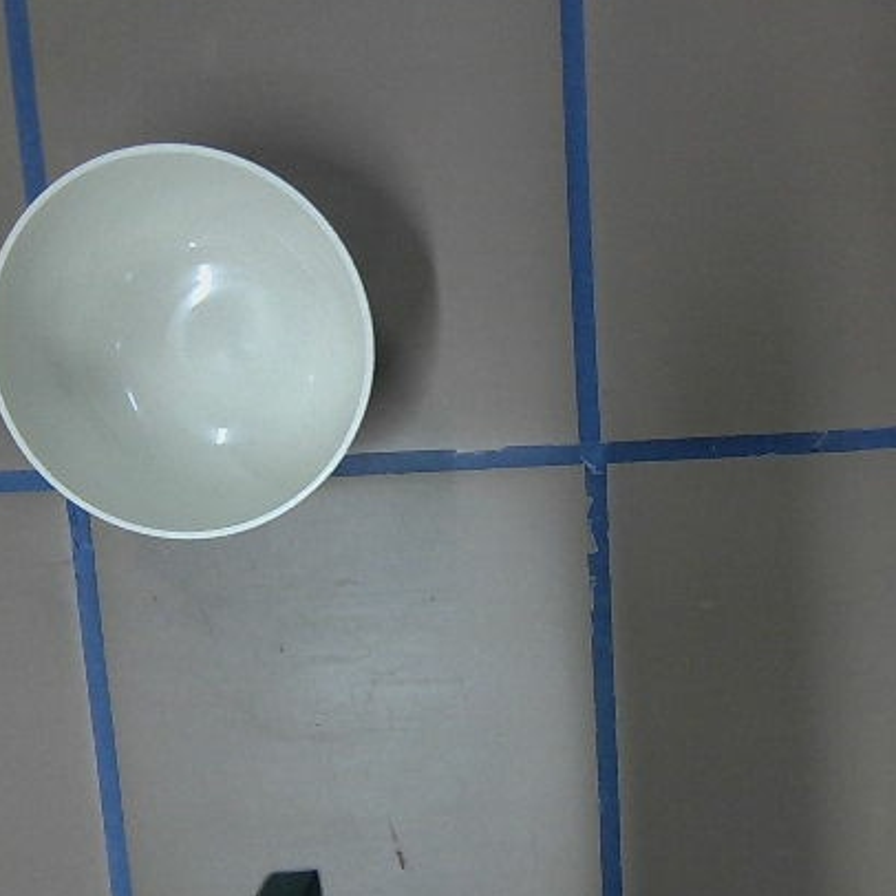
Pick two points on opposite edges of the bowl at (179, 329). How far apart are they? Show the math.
Physical span ≈ 15.4 cm
Edges: (178, 144), (178, 537)
Apparent span = 537 - 144 = 393 px
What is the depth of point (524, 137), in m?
0.450
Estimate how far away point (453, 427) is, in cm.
47.1
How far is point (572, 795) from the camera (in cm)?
49.6
